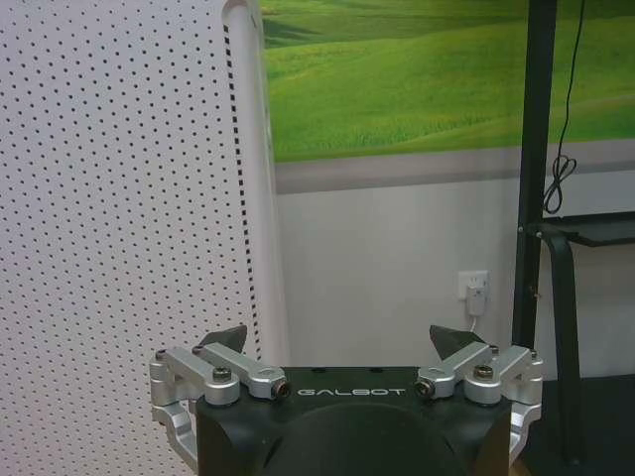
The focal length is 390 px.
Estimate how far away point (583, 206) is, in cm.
107.0
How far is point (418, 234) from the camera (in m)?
1.08
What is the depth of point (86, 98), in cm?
49.3
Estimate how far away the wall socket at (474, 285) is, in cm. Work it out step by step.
Physical size ≈ 8.0 cm
Edge pixels: (458, 285), (487, 285)
Size in pixels = 487 − 458 = 29 px
Depth = focal length × physical size / size in pixels = 390 × 8.0 / 29 = 107.6 cm
